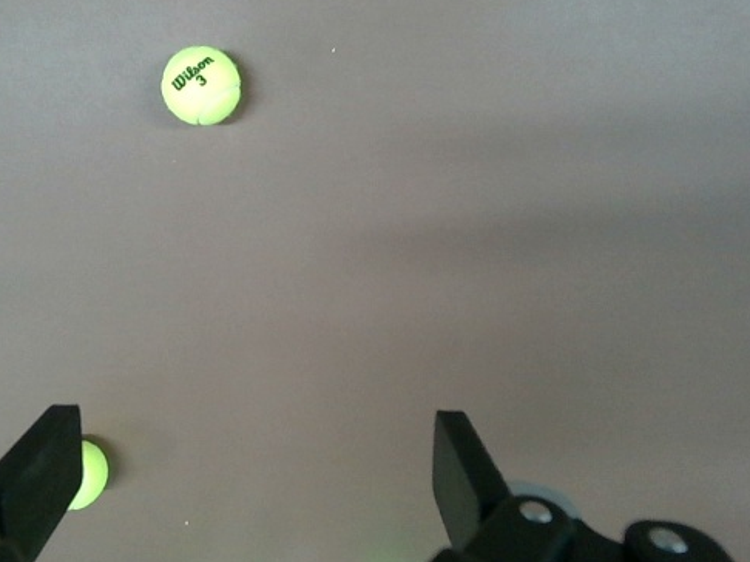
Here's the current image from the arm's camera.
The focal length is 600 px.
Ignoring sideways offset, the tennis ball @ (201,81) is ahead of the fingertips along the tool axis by 348 millimetres.
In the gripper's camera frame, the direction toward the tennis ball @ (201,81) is up.
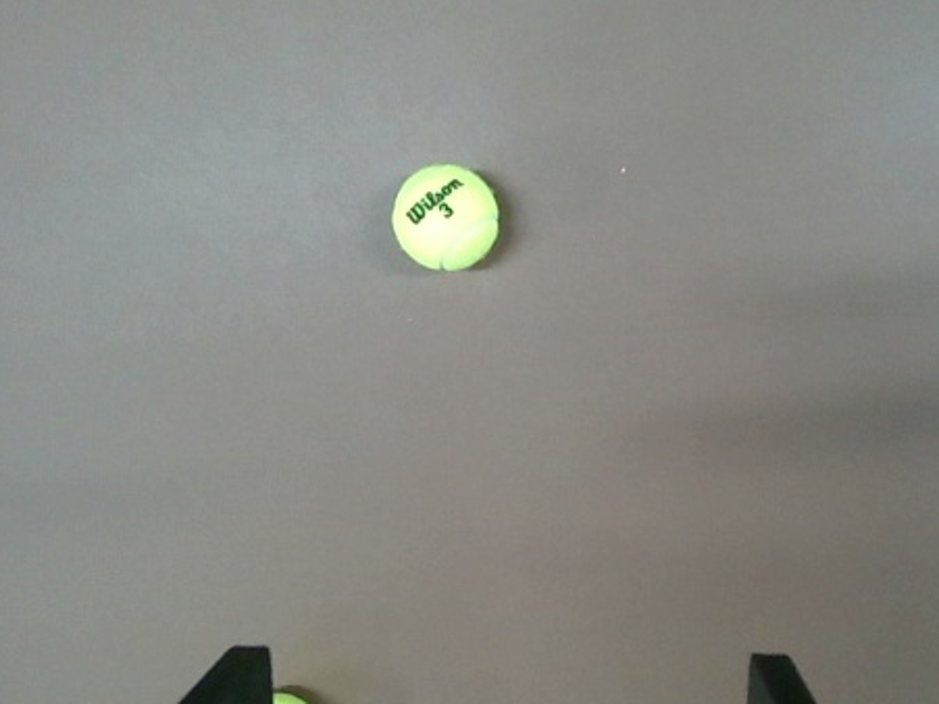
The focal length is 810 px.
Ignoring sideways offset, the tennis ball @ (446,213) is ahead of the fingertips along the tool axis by 351 millimetres.
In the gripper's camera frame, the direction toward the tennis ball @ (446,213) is up.
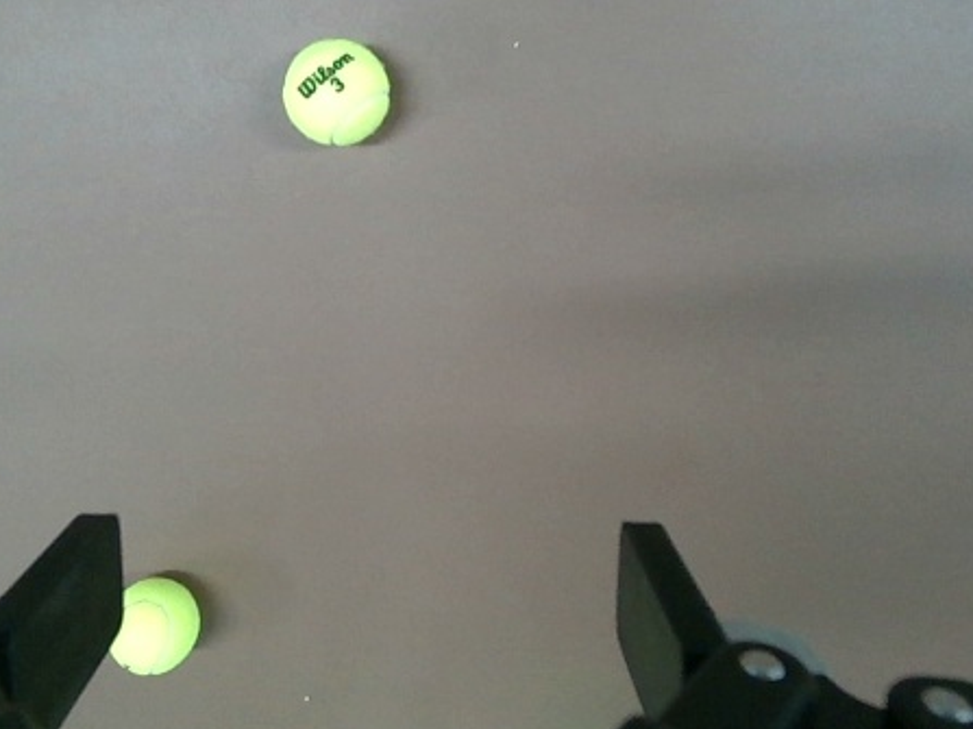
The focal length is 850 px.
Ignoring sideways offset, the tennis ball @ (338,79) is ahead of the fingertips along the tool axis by 369 millimetres.
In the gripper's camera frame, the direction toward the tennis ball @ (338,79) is up.
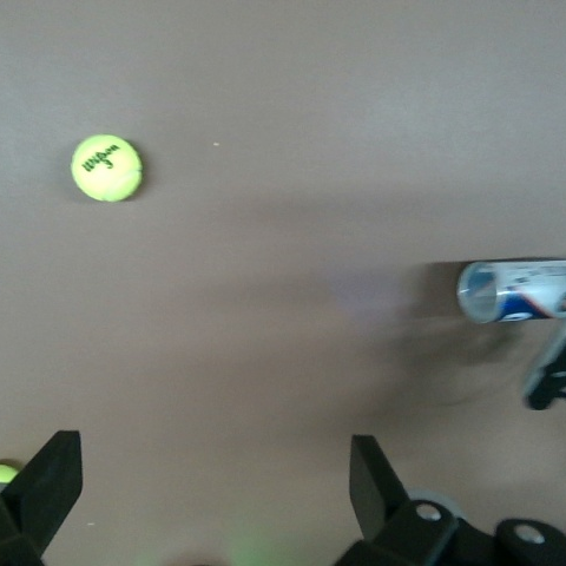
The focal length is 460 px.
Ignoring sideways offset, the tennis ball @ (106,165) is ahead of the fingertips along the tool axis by 301 millimetres.
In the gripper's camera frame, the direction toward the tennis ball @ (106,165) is up.
